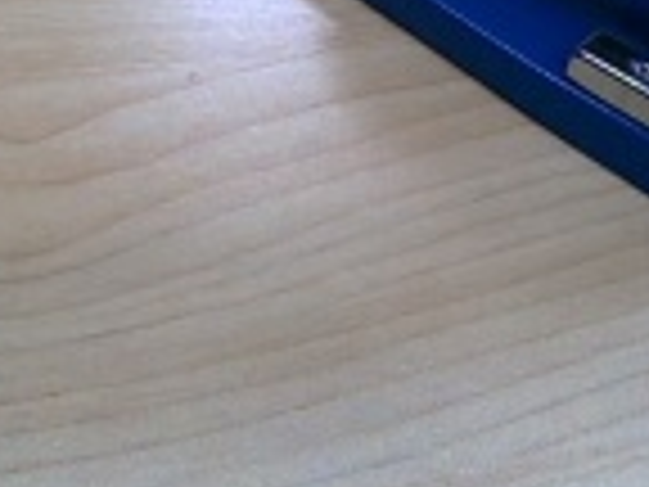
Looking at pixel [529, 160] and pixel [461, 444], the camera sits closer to pixel [461, 444].
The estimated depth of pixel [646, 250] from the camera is 165 mm.
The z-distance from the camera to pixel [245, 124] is 171 mm.
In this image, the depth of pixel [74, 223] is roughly 152 mm.
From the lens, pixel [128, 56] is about 179 mm away.
